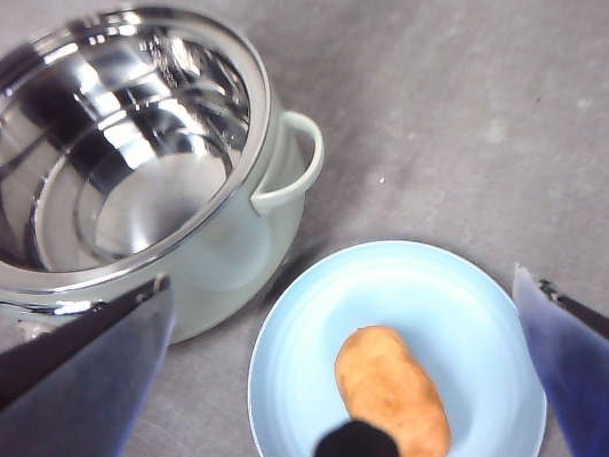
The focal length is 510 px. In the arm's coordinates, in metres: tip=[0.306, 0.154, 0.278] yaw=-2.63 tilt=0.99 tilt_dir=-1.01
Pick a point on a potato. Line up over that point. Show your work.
Potato: at (386, 390)
Spot straight below the gripper: (375, 451)
Error right in the picture ~ 0.008 m
Error up in the picture ~ 0.025 m
Picture right, in the arm's axes = (cos(yaw), sin(yaw)) = (cos(-2.63), sin(-2.63)) = (-0.872, -0.490)
Picture up, in the arm's axes = (-sin(yaw), cos(yaw)) = (0.490, -0.872)
Move = error right * picture right + error up * picture up = 0.008 * (-0.872, -0.490) + 0.025 * (0.490, -0.872) = (0.005, -0.026) m
Target = tip + move = (0.306, 0.154) + (0.005, -0.026) = (0.311, 0.128) m
Distance to move = sqrt(0.005**2 + (-0.026)**2) = 0.026 m
Lined up before the move (within 0.02 m)? 0.026 >= 0.02, so no
